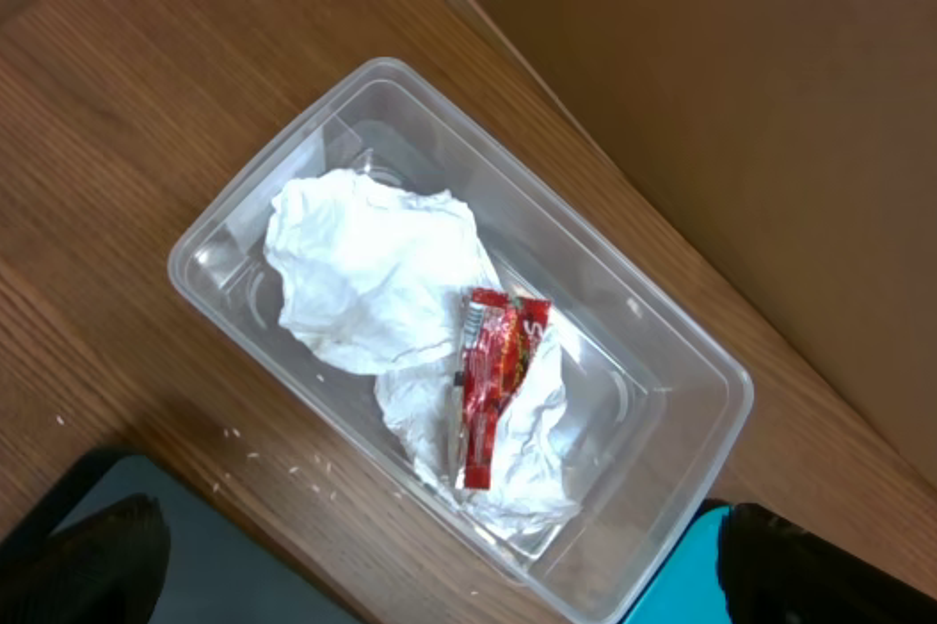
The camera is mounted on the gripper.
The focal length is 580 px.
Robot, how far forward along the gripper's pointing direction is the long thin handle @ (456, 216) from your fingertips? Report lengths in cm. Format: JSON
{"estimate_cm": null}
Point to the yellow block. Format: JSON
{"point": null}
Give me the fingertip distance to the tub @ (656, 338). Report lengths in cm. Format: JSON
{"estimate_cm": 32.9}
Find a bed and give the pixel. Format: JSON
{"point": null}
